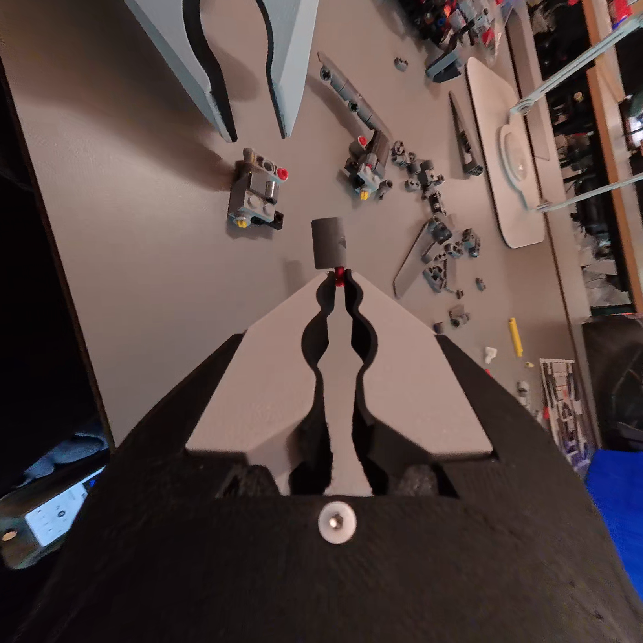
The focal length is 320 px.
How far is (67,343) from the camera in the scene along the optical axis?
0.269 m

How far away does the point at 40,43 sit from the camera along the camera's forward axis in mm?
110

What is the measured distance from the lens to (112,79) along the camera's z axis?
0.123 meters

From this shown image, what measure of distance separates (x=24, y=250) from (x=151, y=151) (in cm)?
20.5

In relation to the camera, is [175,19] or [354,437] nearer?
[175,19]

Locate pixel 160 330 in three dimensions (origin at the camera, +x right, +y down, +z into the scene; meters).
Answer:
(-0.061, 0.003, 0.127)

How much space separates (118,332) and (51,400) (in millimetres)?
207

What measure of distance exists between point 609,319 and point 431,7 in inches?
21.47

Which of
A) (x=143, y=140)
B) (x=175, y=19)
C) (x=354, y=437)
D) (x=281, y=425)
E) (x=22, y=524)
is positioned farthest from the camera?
(x=22, y=524)

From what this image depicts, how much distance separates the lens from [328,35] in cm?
19.8

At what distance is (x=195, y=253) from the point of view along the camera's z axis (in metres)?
0.137

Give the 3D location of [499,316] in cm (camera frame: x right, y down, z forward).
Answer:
(18.8, -0.6, 32.1)

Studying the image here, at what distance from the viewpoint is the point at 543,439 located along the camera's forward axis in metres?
0.065

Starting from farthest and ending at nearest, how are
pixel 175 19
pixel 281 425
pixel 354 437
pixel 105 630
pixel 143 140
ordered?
pixel 354 437 > pixel 143 140 > pixel 175 19 > pixel 281 425 > pixel 105 630

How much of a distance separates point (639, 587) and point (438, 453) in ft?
1.369

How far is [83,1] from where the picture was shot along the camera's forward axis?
118 millimetres

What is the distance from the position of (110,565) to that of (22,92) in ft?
0.465

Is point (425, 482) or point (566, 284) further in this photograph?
point (566, 284)

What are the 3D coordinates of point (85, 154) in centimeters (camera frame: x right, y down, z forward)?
(-8.4, -6.0, 11.6)

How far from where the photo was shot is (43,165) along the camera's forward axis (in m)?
0.109

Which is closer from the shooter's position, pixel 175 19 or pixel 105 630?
pixel 105 630

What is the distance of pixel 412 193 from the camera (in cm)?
24.2

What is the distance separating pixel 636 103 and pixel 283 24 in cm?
408.8
